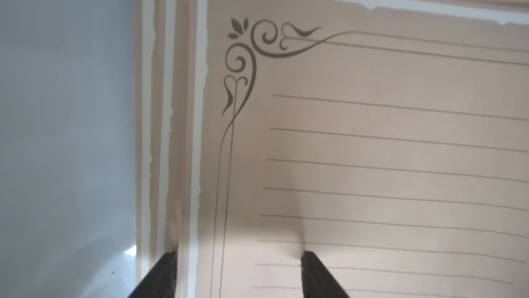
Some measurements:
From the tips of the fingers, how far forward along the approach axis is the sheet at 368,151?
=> 0.012 m along the approach axis.
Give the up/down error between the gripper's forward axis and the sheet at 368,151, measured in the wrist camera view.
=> Move 0.046 m up.
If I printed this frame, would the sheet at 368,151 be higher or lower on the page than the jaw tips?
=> The sheet at 368,151 is higher in the frame.
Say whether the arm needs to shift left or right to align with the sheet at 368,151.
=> It's right for the sheet at 368,151.
